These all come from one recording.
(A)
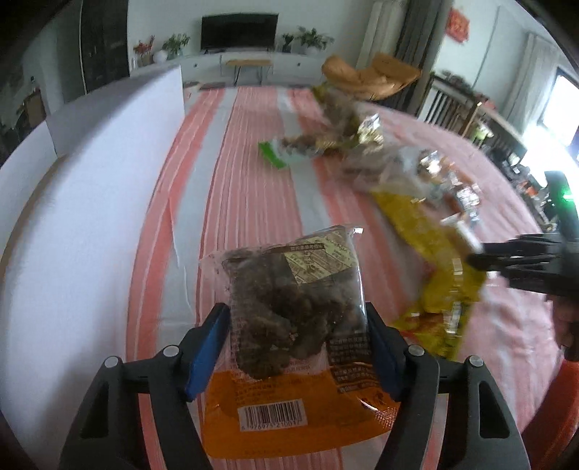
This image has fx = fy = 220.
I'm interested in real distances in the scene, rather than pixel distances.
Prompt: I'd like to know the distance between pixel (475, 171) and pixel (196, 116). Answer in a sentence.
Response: Pixel (196, 116) lies at a distance from pixel (475, 171) of about 58.0cm.

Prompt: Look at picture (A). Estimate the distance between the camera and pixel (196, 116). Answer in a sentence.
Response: By my estimate, pixel (196, 116) is 29.0cm from the camera.

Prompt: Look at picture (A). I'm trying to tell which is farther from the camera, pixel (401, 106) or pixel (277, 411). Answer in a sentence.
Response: Out of pixel (401, 106) and pixel (277, 411), the one further from the camera is pixel (401, 106).

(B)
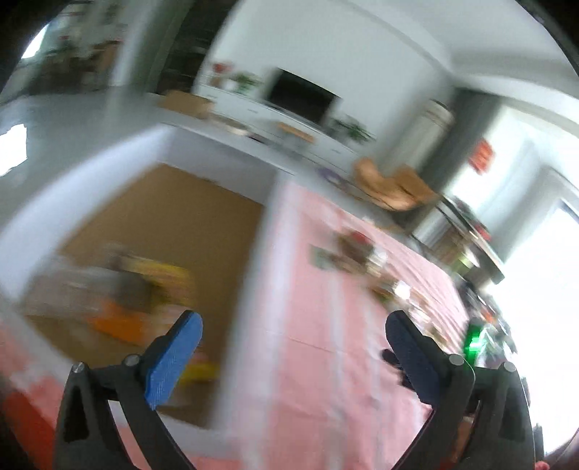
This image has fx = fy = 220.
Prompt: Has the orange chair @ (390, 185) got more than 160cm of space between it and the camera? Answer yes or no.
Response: yes

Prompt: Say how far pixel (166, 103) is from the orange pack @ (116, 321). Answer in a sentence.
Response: The actual distance between pixel (166, 103) and the orange pack @ (116, 321) is close to 289.2cm.

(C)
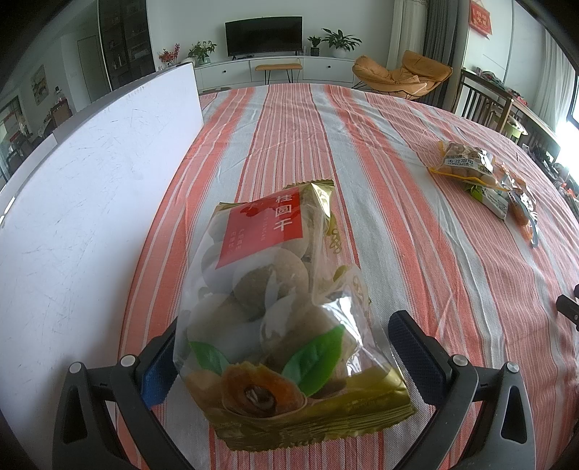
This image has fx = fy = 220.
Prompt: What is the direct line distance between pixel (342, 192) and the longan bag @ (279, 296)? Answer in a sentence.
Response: Measured point to point, pixel (342, 192) and the longan bag @ (279, 296) are 12.8cm apart.

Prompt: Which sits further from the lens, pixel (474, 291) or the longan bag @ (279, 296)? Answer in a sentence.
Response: Between the longan bag @ (279, 296) and pixel (474, 291), the greater distance from the camera belongs to pixel (474, 291).

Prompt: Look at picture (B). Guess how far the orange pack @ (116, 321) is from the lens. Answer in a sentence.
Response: The orange pack @ (116, 321) appears at a camera distance of 18.1cm.

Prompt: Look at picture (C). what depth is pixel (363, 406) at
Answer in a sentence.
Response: Along the camera's viewing axis, pixel (363, 406) is 5.4cm out.

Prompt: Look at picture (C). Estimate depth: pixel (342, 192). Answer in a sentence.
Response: The distance between the camera and pixel (342, 192) comes out to 16.9cm.

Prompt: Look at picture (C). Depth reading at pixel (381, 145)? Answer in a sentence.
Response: Measured from the camera, pixel (381, 145) is 22.2cm away.

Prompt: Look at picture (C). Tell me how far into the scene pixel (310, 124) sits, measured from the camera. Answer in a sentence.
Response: Along the camera's viewing axis, pixel (310, 124) is 24.9cm out.

